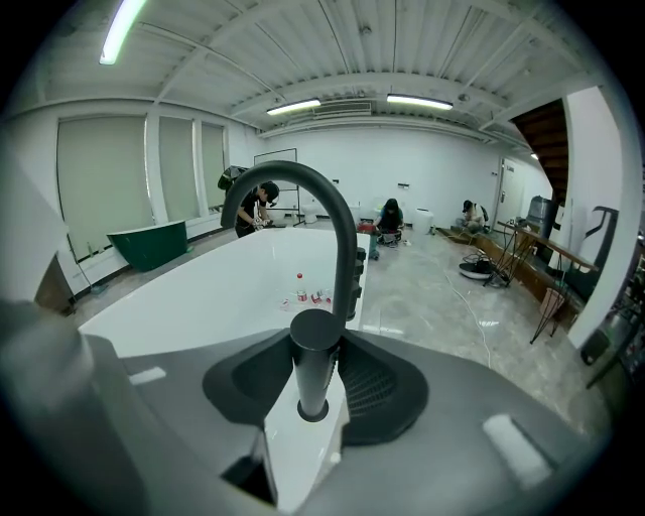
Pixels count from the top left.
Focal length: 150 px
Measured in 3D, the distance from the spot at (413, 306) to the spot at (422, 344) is 0.37 metres.
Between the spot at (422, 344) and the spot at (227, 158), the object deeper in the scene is the spot at (227, 158).
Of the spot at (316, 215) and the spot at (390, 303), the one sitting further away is the spot at (316, 215).
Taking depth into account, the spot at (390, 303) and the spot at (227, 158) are 4.52 metres apart.
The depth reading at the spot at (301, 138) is 3.70 metres.
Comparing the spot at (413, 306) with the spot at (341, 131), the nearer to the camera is the spot at (413, 306).
